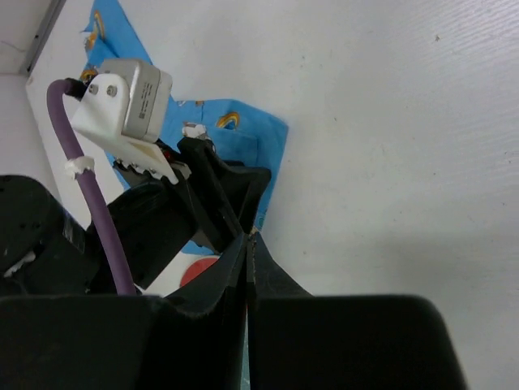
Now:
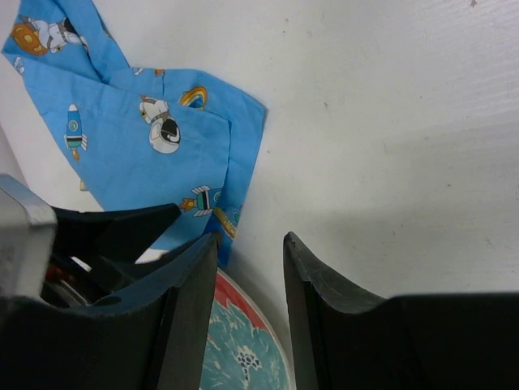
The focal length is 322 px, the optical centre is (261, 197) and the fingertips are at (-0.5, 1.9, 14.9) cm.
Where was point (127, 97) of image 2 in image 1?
[172, 124]
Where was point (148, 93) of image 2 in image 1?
[190, 119]
